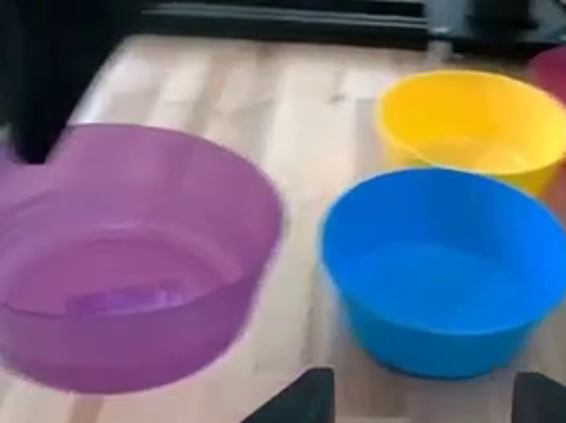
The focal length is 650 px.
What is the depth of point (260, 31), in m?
0.577
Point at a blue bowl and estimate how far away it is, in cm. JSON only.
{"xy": [444, 244], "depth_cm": 37.7}
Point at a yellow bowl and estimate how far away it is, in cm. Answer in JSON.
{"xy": [476, 121], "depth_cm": 44.5}
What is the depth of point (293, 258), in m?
0.375
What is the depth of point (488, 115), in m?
0.440
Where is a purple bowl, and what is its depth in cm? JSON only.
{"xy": [168, 232], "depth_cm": 32.8}
